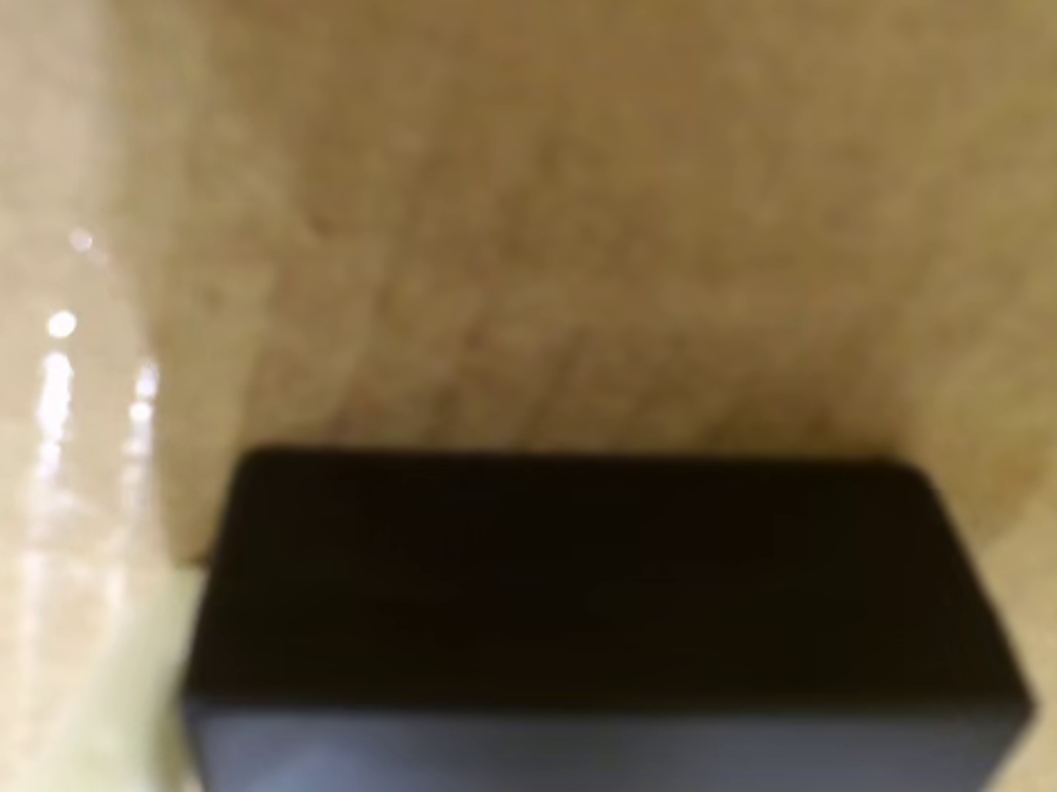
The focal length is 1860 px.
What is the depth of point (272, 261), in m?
0.094
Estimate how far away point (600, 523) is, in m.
0.099
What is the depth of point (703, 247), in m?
0.094
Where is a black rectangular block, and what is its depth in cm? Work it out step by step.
Pixel: (490, 683)
Edges: (187, 678), (1022, 678)
Size in the image = 1022 − 187 = 835 px
True size ≈ 4.1 cm
Distance = focal length × true size ÷ size in the image = 1860 × 4.1 ÷ 835 = 9.1 cm
